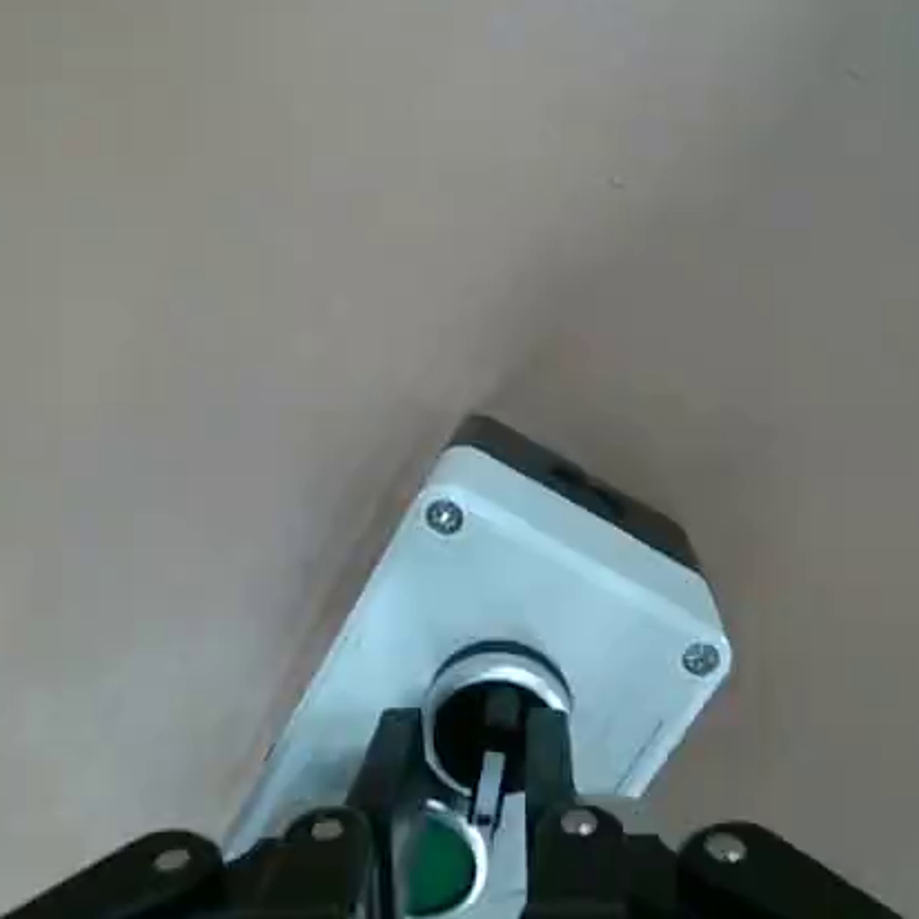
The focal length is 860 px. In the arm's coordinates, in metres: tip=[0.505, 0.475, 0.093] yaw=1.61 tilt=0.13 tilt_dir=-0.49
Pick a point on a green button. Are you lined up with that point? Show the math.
Green button: pixel (441, 866)
Going straight down, the gripper lands at: (481, 744)
Gap right in the image ≈ -0.009 m
Gap up in the image ≈ -0.028 m
Image right, in the arm's axes = (cos(yaw), sin(yaw)) = (cos(1.61), sin(1.61)) = (-0.039, 0.999)
Image up, in the arm's axes = (-sin(yaw), cos(yaw)) = (-0.999, -0.039)
Move = gap right × image right + gap up × image up = -0.009 × (-0.039, 0.999) + (-0.028) × (-0.999, -0.039) = (0.028, -0.008) m
Goal = tip + move = (0.505, 0.475) + (0.028, -0.008) = (0.533, 0.467) m
Length of the move = √(0.028² + (-0.008)²) = 0.029 m
Lined up (within 0.02 m)? 0.029 ≥ 0.02, so no
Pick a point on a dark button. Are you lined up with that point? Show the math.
Dark button: pixel (495, 690)
Going straight down, the gripper lands at: (481, 744)
Gap right in the image ≈ 0.002 m
Gap up in the image ≈ 0.008 m
Image right, in the arm's axes = (cos(yaw), sin(yaw)) = (cos(1.61), sin(1.61)) = (-0.039, 0.999)
Image up, in the arm's axes = (-sin(yaw), cos(yaw)) = (-0.999, -0.039)
Move = gap right × image right + gap up × image up = 0.002 × (-0.039, 0.999) + 0.008 × (-0.999, -0.039) = (-0.008, 0.002) m
Goal = tip + move = (0.505, 0.475) + (-0.008, 0.002) = (0.497, 0.477) m
Length of the move = √((-0.008)² + 0.002²) = 0.008 m
Lined up (within 0.02 m)? 0.008 < 0.02, so yes
